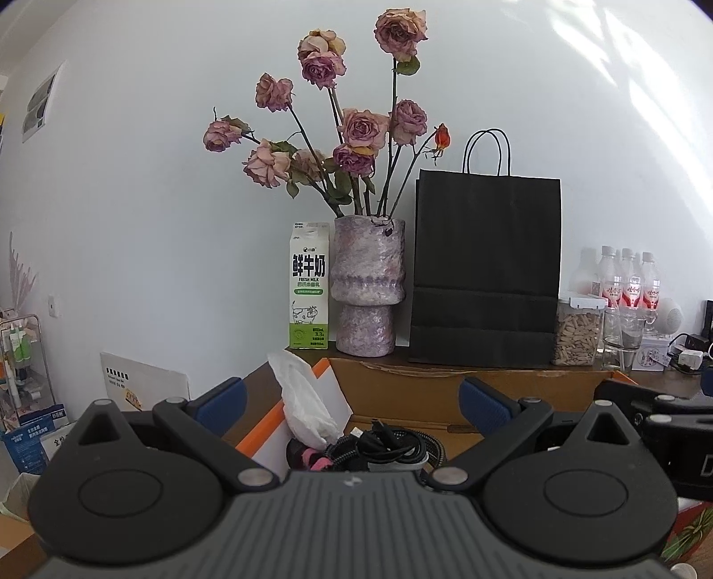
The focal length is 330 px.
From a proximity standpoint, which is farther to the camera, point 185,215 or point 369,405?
point 185,215

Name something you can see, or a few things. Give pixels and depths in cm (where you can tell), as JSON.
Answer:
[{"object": "milk carton", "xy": [309, 285], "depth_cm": 59.6}, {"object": "coiled black cable", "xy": [383, 446]}, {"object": "open cardboard box", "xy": [446, 392], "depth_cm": 32.3}, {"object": "white tissue", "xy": [303, 405], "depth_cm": 21.2}]

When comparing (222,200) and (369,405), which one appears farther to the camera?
(222,200)

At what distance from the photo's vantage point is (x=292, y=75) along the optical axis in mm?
638

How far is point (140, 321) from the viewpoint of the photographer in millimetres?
820

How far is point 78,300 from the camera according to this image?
2.910 feet

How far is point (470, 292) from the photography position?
527 millimetres

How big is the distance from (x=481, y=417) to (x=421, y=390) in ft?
0.718

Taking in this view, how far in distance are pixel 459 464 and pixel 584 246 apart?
69.3cm

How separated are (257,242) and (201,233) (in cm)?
16.2

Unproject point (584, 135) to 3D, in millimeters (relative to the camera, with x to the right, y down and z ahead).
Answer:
(500, -351, 528)

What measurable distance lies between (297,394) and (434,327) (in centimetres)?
36.8

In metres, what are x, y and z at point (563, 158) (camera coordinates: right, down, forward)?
(0.438, -0.291, 0.549)

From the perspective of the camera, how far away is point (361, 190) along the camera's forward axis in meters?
0.531

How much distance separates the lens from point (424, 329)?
544 mm

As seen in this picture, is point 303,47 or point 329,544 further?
point 303,47

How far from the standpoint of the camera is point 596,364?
19.56 inches

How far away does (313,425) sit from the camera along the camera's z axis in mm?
204
